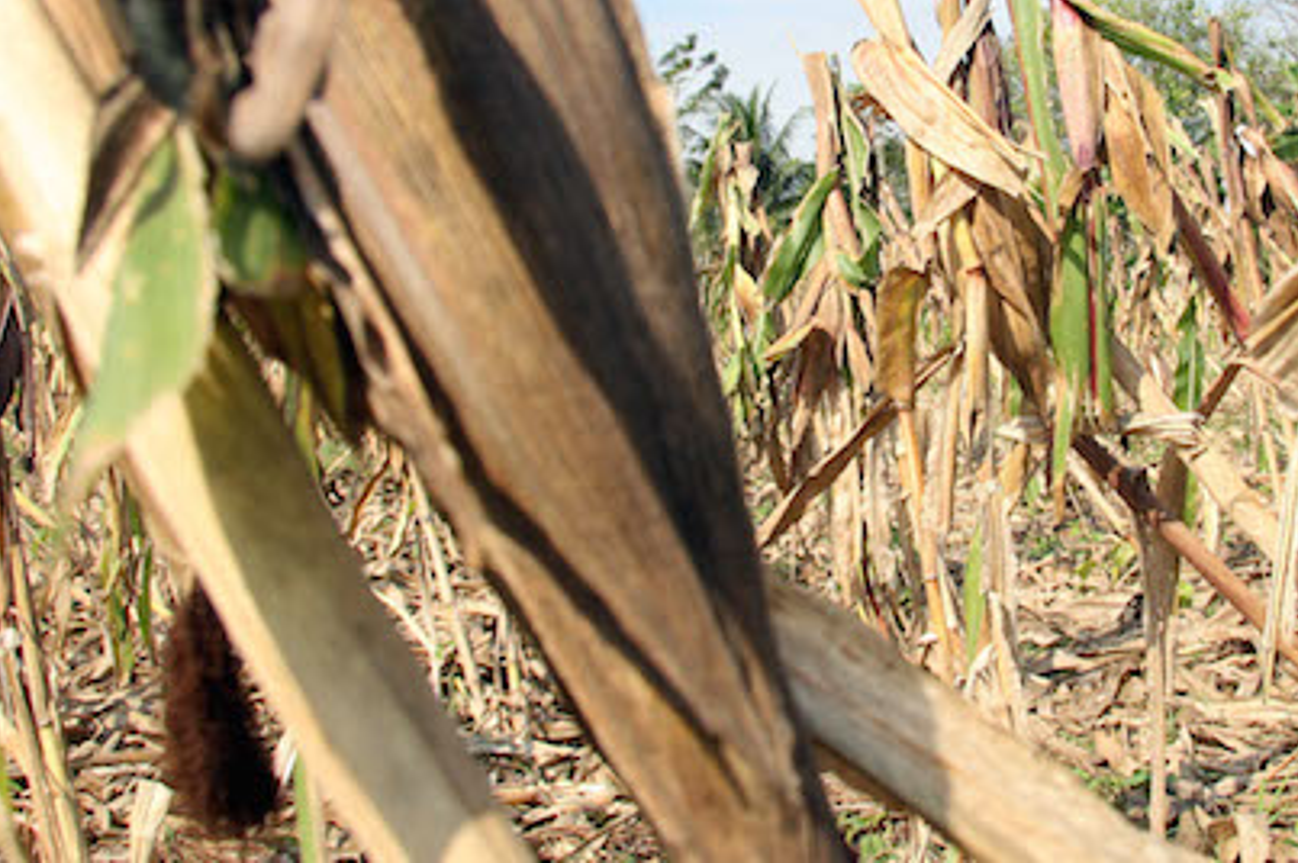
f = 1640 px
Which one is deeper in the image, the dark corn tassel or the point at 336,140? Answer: The dark corn tassel
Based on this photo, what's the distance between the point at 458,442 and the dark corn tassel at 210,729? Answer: 200mm
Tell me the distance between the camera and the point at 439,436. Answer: 479mm
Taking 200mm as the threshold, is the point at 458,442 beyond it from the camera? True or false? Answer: True
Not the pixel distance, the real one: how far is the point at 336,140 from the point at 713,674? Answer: 203mm
